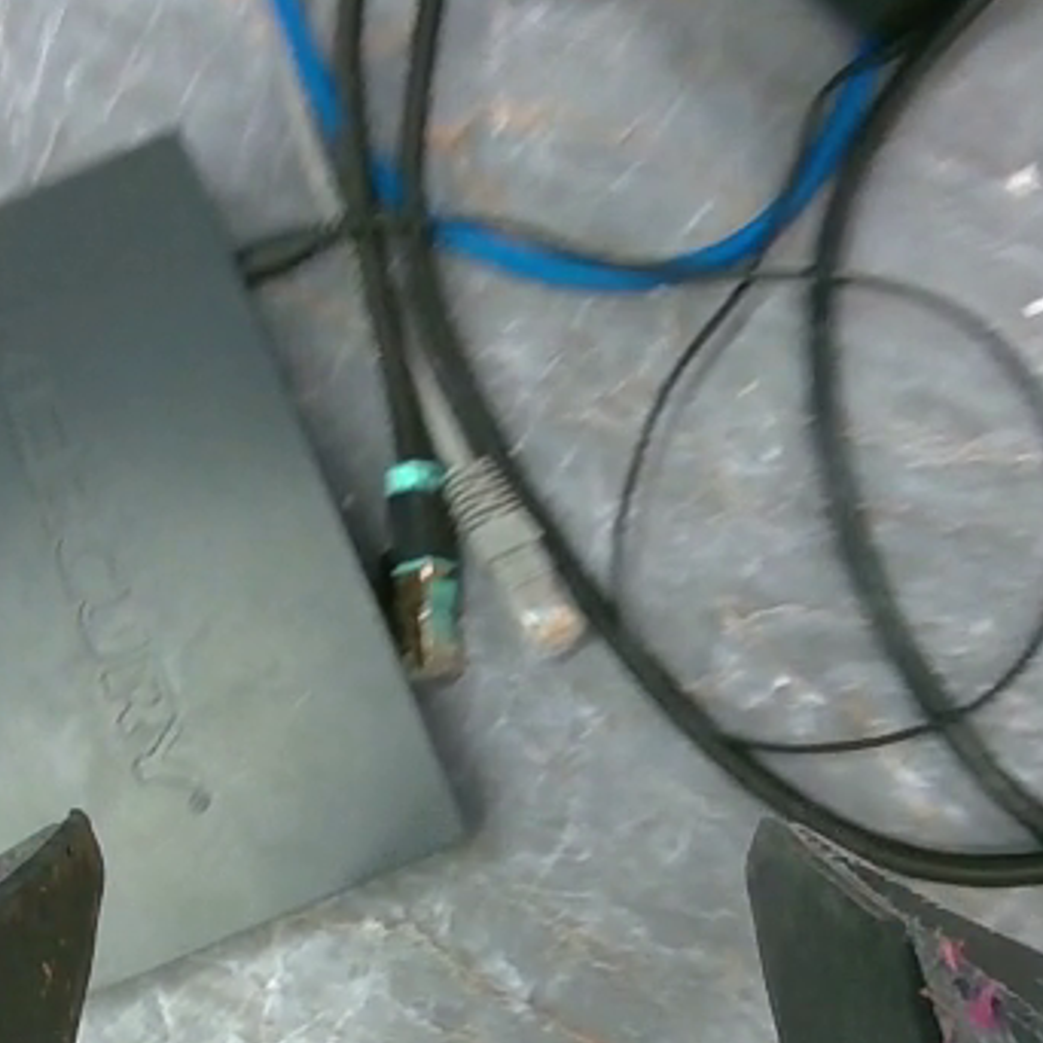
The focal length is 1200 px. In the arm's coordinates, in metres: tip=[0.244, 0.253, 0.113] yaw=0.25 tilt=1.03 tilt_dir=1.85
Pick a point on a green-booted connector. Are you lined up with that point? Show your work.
Green-booted connector: pixel (422, 580)
Spot straight below the gripper: (453, 868)
Offset right in the image: about -0.006 m
Offset up in the image: about 0.059 m
Image right, in the arm's axes = (cos(yaw), sin(yaw)) = (cos(0.25), sin(0.25)) = (0.969, 0.247)
Image up, in the arm's axes = (-sin(yaw), cos(yaw)) = (-0.247, 0.969)
Move = offset right * image right + offset up * image up = -0.006 * (0.969, 0.247) + 0.059 * (-0.247, 0.969) = (-0.020, 0.056) m
Target = tip + move = (0.244, 0.253) + (-0.020, 0.056) = (0.224, 0.309) m
Length of the move = sqrt((-0.020)^2 + 0.056^2) = 0.059 m
Lined up (within 0.02 m)? 0.059 >= 0.02, so no
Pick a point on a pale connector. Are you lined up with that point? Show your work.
Pale connector: pixel (529, 587)
Spot straight below the gripper: (453, 868)
Offset right in the image: about 0.017 m
Offset up in the image: about 0.059 m
Image right, in the arm's axes = (cos(yaw), sin(yaw)) = (cos(0.25), sin(0.25)) = (0.969, 0.247)
Image up, in the arm's axes = (-sin(yaw), cos(yaw)) = (-0.247, 0.969)
Move = offset right * image right + offset up * image up = 0.017 * (0.969, 0.247) + 0.059 * (-0.247, 0.969) = (0.002, 0.061) m
Target = tip + move = (0.244, 0.253) + (0.002, 0.061) = (0.246, 0.314) m
Length of the move = sqrt(0.002^2 + 0.061^2) = 0.061 m
Lined up (within 0.02 m)? 0.061 >= 0.02, so no
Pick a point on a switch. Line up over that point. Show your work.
Switch: pixel (65, 538)
Spot straight below the gripper: (453, 868)
Offset right in the image: about -0.076 m
Offset up in the image: about 0.066 m
Image right, in the arm's axes = (cos(yaw), sin(yaw)) = (cos(0.25), sin(0.25)) = (0.969, 0.247)
Image up, in the arm's axes = (-sin(yaw), cos(yaw)) = (-0.247, 0.969)
Move = offset right * image right + offset up * image up = -0.076 * (0.969, 0.247) + 0.066 * (-0.247, 0.969) = (-0.090, 0.045) m
Target = tip + move = (0.244, 0.253) + (-0.090, 0.045) = (0.154, 0.298) m
Length of the move = sqrt((-0.090)^2 + 0.045^2) = 0.101 m
Lined up before the move (within 0.02 m)? 0.101 >= 0.02, so no
